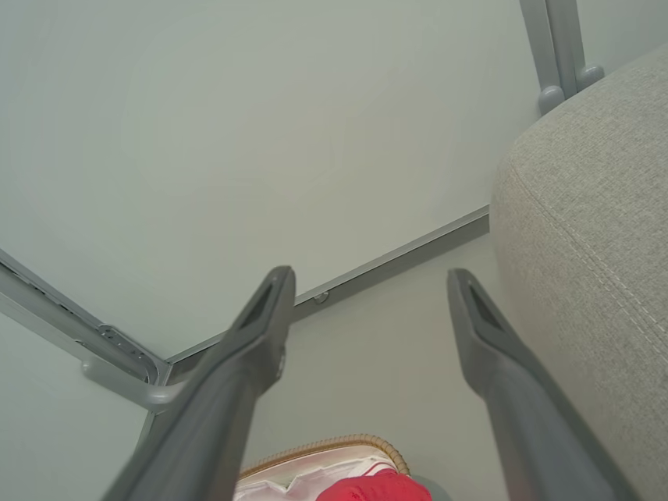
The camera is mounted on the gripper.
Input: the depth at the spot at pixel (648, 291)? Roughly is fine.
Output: approximately 20 cm
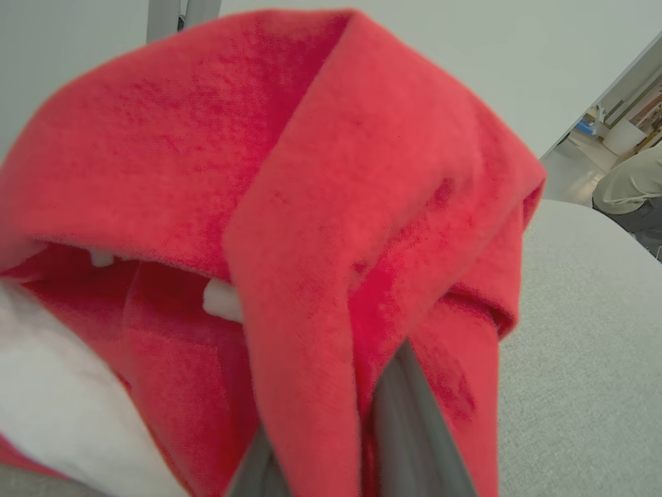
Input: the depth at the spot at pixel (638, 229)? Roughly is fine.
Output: approximately 145 cm
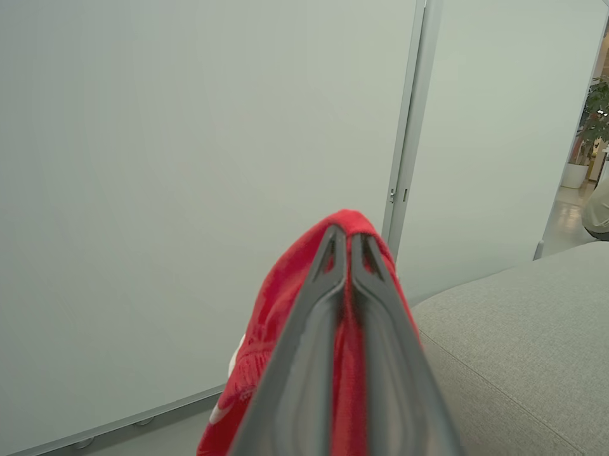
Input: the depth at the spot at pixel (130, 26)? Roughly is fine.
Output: approximately 41 cm
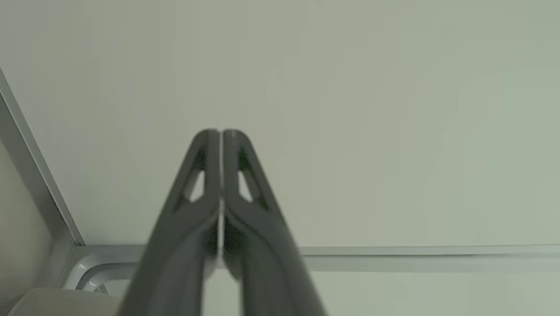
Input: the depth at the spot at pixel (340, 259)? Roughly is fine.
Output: approximately 89 cm
